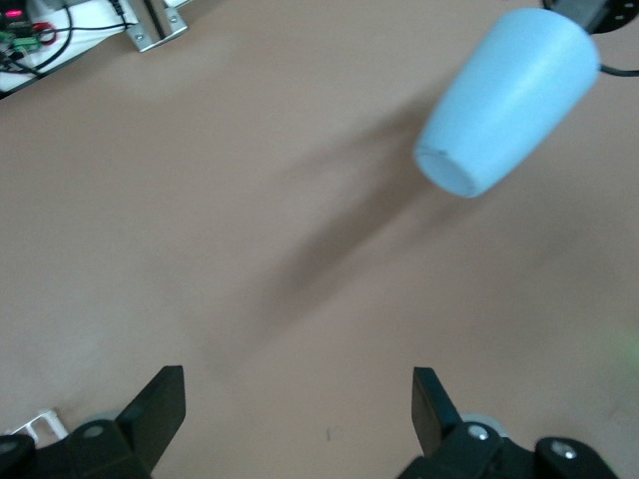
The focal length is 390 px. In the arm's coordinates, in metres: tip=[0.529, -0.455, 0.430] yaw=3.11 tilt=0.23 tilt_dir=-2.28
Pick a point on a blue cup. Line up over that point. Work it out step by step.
Blue cup: pixel (533, 67)
Going straight down, the gripper lands at: (275, 310)
Gap right in the picture ≈ 0.137 m
Gap up in the picture ≈ 0.164 m
Picture right, in the arm's axes = (cos(yaw), sin(yaw)) = (cos(3.11), sin(3.11)) = (-1.000, 0.032)
Picture up, in the arm's axes = (-sin(yaw), cos(yaw)) = (-0.032, -1.000)
Move = gap right × picture right + gap up × picture up = 0.137 × (-1.000, 0.032) + 0.164 × (-0.032, -1.000) = (-0.142, -0.160) m
Target = tip + move = (0.529, -0.455) + (-0.142, -0.160) = (0.387, -0.615) m
Distance to move = √((-0.142)² + (-0.160)²) = 0.214 m
Lined up before moving (within 0.02 m)? 0.214 ≥ 0.02, so no
